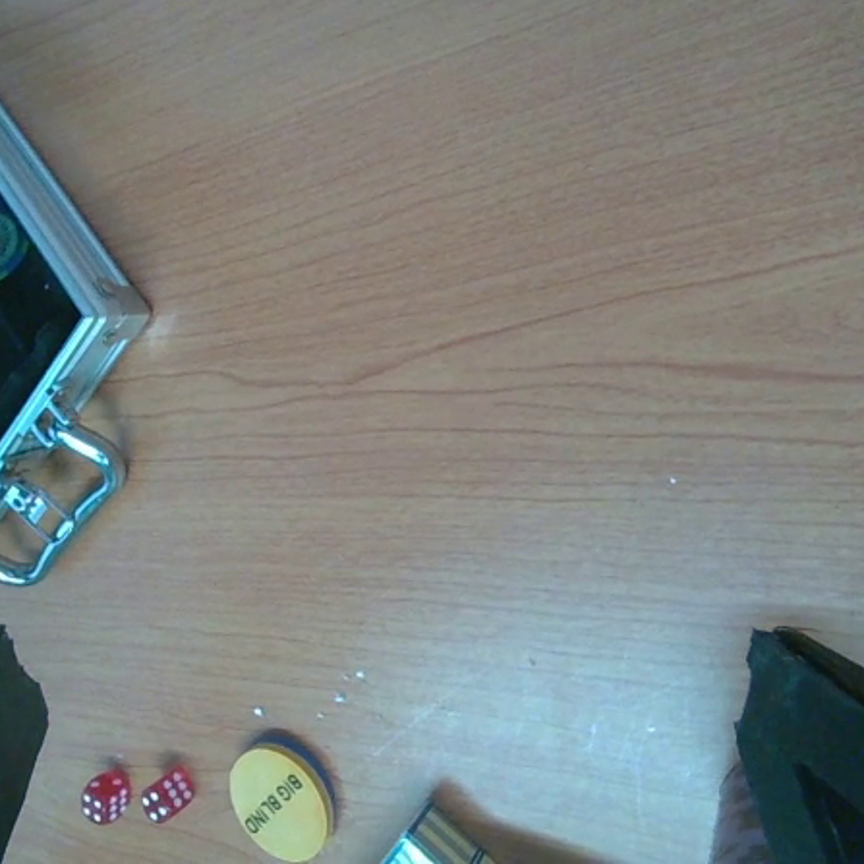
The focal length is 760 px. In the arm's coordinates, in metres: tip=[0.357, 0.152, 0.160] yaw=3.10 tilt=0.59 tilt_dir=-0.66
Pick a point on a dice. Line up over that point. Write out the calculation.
Dice: at (171, 795)
Spot straight below the gripper: (633, 461)
Error right in the image ~ -0.184 m
Error up in the image ~ -0.164 m
Image right, in the arm's axes = (cos(yaw), sin(yaw)) = (cos(3.10), sin(3.10)) = (-0.999, 0.042)
Image up, in the arm's axes = (-sin(yaw), cos(yaw)) = (-0.042, -0.999)
Move = error right * image right + error up * image up = -0.184 * (-0.999, 0.042) + (-0.164) * (-0.042, -0.999) = (0.191, 0.156) m
Target = tip + move = (0.357, 0.152) + (0.191, 0.156) = (0.548, 0.308) m
Distance to move = sqrt(0.191**2 + 0.156**2) = 0.247 m
Lined up before moving (within 0.02 m)? 0.247 >= 0.02, so no
